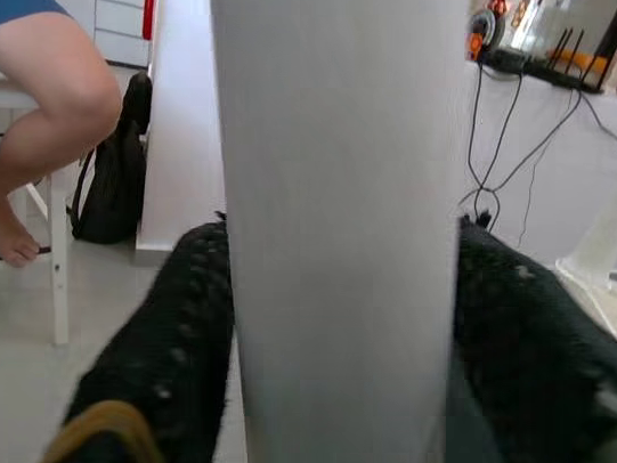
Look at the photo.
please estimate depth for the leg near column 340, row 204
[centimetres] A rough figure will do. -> 6 centimetres
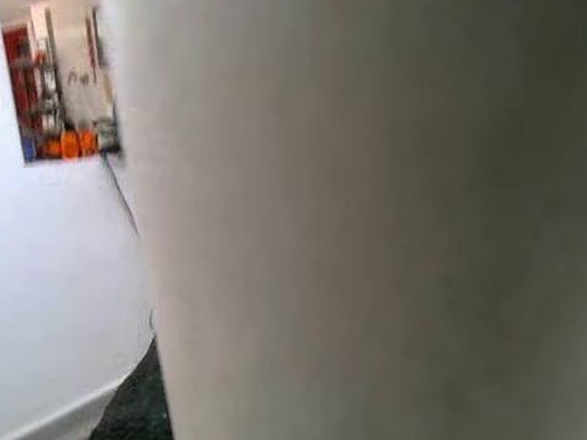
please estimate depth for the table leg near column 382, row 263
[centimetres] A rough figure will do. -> 5 centimetres
